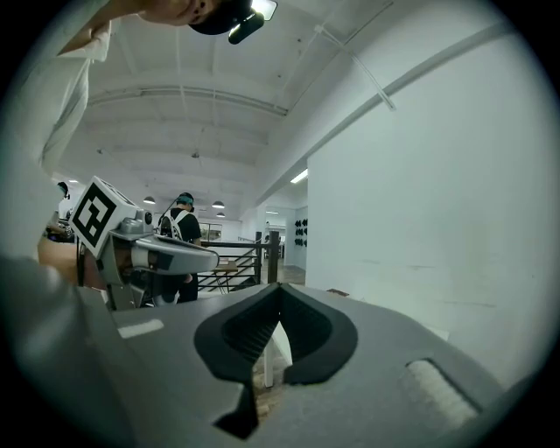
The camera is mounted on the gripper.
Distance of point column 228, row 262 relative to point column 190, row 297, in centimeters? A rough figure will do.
The distance is about 78 cm.

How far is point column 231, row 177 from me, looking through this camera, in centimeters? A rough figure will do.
It's 482 cm away.

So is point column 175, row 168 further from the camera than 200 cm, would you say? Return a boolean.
True

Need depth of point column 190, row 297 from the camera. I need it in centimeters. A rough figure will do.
About 113 cm from the camera.

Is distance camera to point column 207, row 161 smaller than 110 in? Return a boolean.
False

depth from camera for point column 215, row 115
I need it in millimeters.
Roughly 2082 mm from the viewpoint.

